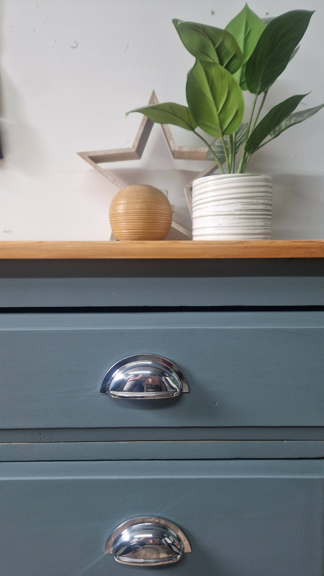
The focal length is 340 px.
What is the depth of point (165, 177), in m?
0.639
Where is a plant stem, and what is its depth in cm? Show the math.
Pixel: (247, 134)
Edges: (238, 173), (256, 91)
Size in the image = √((256 - 238)² + (173 - 91)²) = 84 px
Physical size ≈ 11.6 cm
Depth = focal length × physical size / size in the image = 340 × 11.6 / 84 = 47.0 cm
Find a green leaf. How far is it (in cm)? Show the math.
Pixel: (246, 37)
Edges: (242, 88), (247, 4)
Size in the image = √((247 - 242)² + (88 - 4)²) = 84 px
Physical size ≈ 12.2 cm
Depth = focal length × physical size / size in the image = 340 × 12.2 / 84 = 49.4 cm
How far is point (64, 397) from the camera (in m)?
0.358
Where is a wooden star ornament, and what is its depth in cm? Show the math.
Pixel: (138, 154)
Edges: (77, 152), (212, 172)
Size in the image = √((212 - 77)² + (172 - 152)²) = 136 px
Physical size ≈ 23.5 cm
Depth = focal length × physical size / size in the image = 340 × 23.5 / 136 = 58.8 cm
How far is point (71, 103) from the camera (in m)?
0.629
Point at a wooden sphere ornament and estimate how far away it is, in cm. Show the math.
Pixel: (140, 213)
Edges: (109, 212), (171, 215)
Size in the image = √((171 - 109)² + (215 - 212)²) = 62 px
Physical size ≈ 9.1 cm
Depth = focal length × physical size / size in the image = 340 × 9.1 / 62 = 49.9 cm
